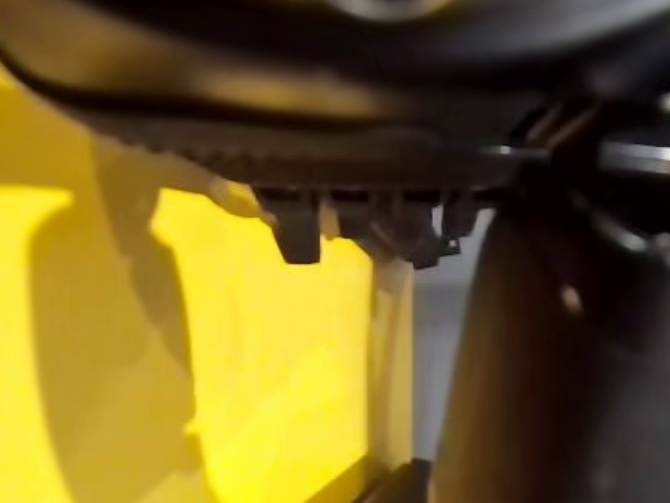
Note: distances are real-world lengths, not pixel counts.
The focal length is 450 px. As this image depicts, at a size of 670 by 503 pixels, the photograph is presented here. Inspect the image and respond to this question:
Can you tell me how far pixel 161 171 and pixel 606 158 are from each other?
0.131 meters

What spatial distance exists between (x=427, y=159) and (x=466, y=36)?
20 mm

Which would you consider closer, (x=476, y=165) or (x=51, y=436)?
(x=476, y=165)

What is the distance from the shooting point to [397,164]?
6.3 centimetres

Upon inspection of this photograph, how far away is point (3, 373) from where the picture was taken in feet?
0.324

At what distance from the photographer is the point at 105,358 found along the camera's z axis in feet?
0.404

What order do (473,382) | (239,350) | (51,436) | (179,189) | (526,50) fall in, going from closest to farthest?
(526,50), (473,382), (51,436), (179,189), (239,350)

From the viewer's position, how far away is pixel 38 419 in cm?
10.4

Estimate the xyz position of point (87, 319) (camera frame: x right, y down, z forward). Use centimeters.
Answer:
(-6.0, 1.7, 11.9)

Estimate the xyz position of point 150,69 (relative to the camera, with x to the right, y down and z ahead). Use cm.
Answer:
(-1.8, -1.8, 4.9)

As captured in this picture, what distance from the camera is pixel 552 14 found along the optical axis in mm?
39

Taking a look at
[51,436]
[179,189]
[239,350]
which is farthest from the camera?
[239,350]

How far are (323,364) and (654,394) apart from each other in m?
0.223

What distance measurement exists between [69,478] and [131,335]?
37 millimetres

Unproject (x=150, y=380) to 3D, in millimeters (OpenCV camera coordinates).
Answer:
(-53, 38, 137)

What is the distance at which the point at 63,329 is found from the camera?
113 millimetres

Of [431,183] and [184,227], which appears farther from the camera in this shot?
[184,227]

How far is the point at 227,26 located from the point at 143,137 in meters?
0.022

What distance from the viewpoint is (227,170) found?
73 millimetres

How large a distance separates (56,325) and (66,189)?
1.27 inches

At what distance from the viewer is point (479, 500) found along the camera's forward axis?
5.9 centimetres

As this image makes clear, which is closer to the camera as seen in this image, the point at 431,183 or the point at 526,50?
the point at 526,50

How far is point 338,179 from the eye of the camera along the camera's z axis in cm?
7.1
